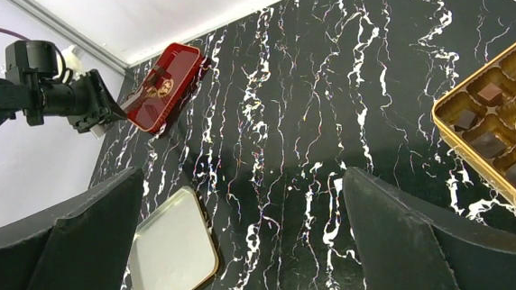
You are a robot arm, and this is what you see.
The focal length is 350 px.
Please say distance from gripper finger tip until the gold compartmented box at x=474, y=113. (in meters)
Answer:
Approx. 0.384 m.
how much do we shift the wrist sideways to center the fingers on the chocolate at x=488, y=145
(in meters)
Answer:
Right by 0.273 m.
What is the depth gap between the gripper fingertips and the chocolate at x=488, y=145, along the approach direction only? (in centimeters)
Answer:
Approx. 15.5 cm.
